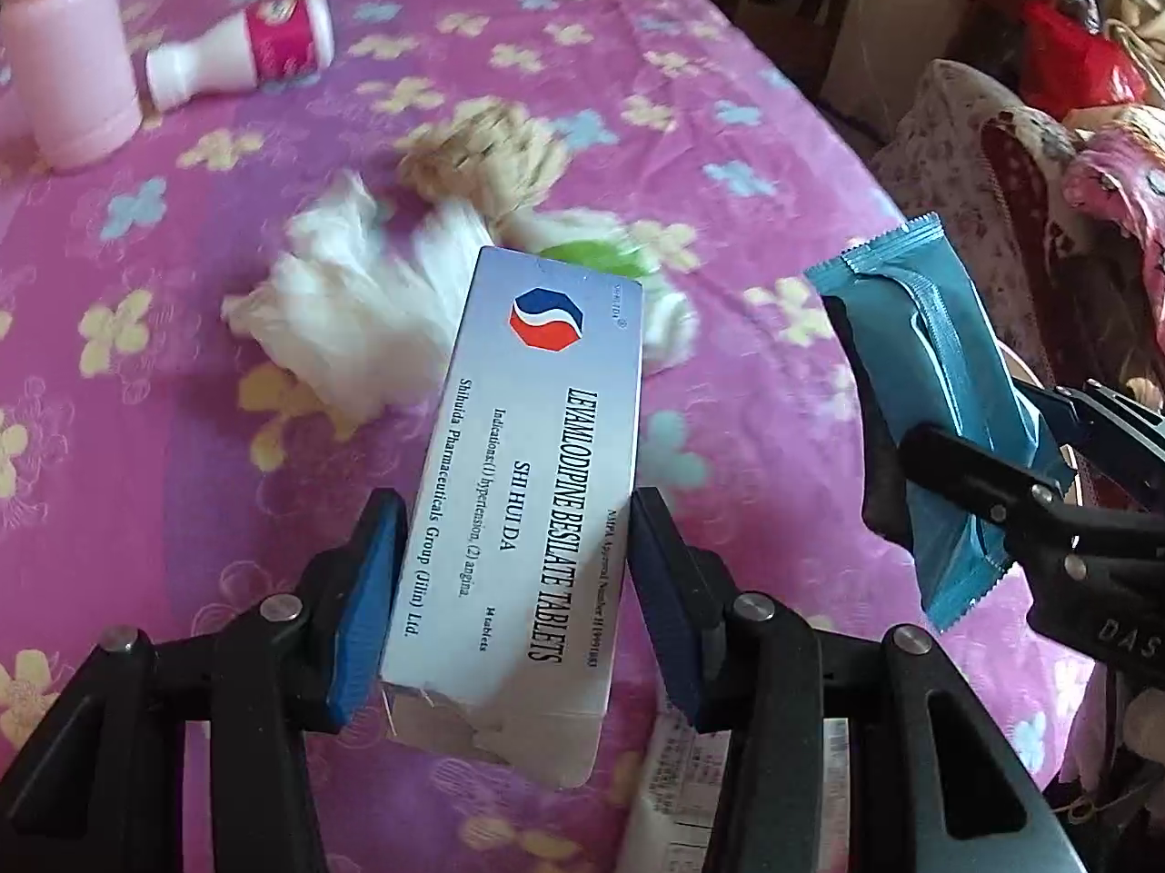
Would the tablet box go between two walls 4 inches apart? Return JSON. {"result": true}
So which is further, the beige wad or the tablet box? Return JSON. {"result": "beige wad"}
